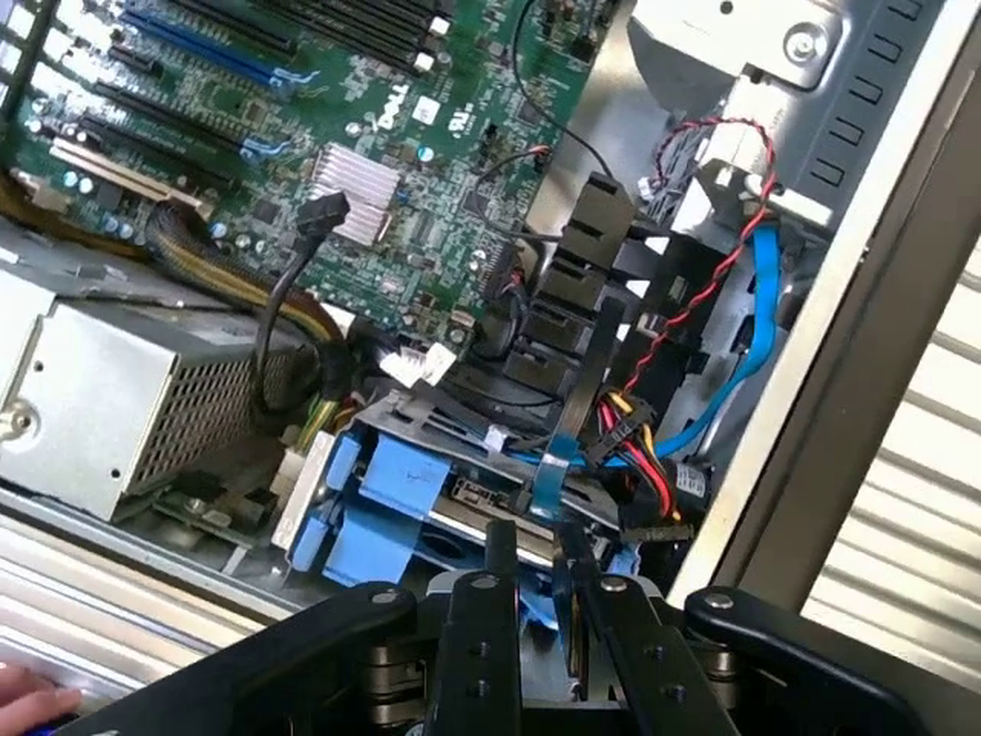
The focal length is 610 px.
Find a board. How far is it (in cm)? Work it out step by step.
Pixel: (420, 282)
Edge pixels: (50, 30), (534, 193)
Size in the image = √((534 - 50)² + (193 - 30)²) = 511 px
Real size ≈ 28.4 cm
Depth = focal length · real size / size in the image = 610 · 28.4 / 511 = 33.9 cm
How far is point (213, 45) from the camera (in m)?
0.329
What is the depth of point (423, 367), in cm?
28.5
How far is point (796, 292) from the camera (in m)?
0.206
